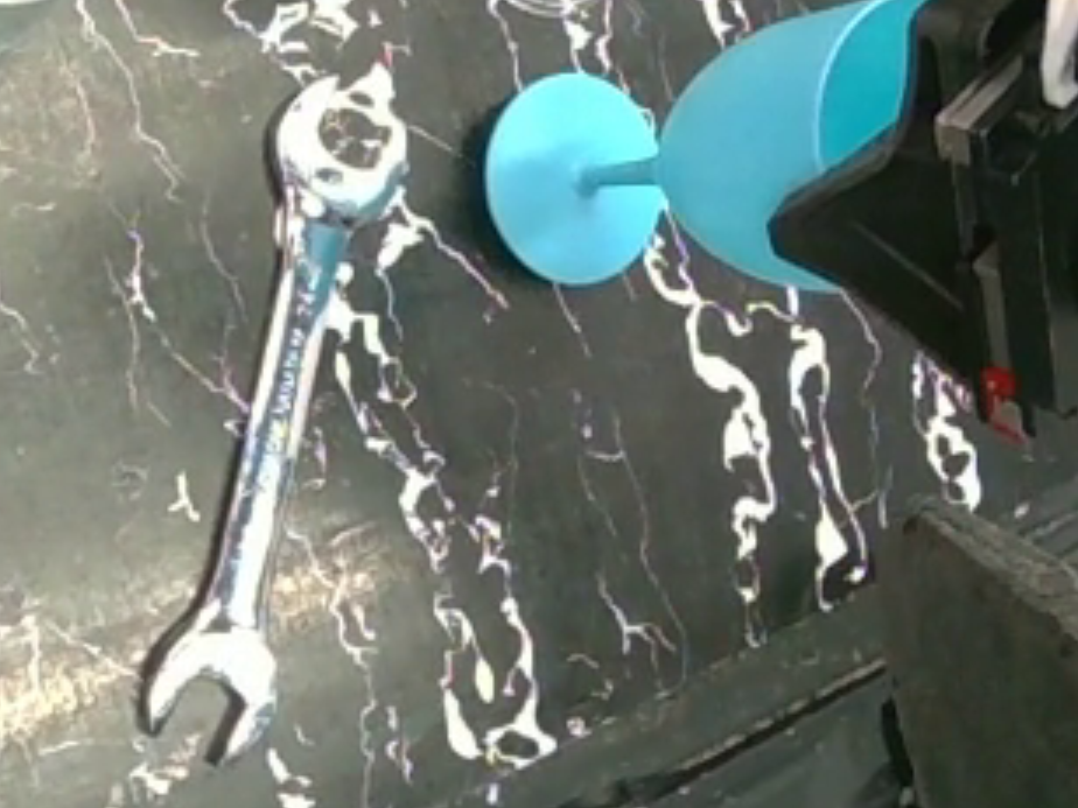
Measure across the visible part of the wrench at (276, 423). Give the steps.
Physical size ≈ 20.4 cm
Opposite edges: (217, 682), (356, 82)
Size in pixels = sqrt((356 - 217)^2 + (682 - 82)^2) = 616 px
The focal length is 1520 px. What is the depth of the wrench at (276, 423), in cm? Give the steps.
Depth = focal length * physical size / size in pixels = 1520 * 20.4 / 616 = 50.3 cm
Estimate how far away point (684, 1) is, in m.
0.586
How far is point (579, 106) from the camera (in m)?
0.542
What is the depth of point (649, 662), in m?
0.563
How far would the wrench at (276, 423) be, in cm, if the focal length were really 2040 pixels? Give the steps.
Depth = focal length * physical size / size in pixels = 2040 * 20.4 / 616 = 67.6 cm
